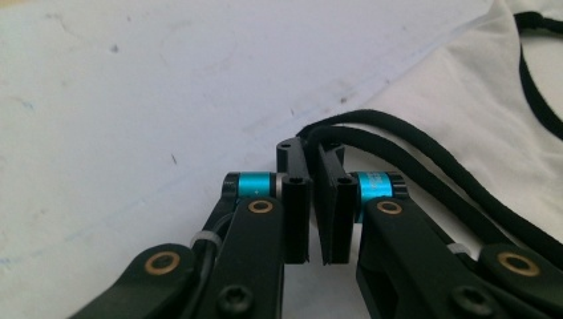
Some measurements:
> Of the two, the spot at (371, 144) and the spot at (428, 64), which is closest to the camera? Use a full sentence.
Of the spot at (371, 144) and the spot at (428, 64), the shallower in depth is the spot at (371, 144).
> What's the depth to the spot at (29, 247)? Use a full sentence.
The spot at (29, 247) is at a depth of 117 mm.
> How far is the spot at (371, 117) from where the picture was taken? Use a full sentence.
From the viewpoint of this photo, the spot at (371, 117) is 139 mm away.
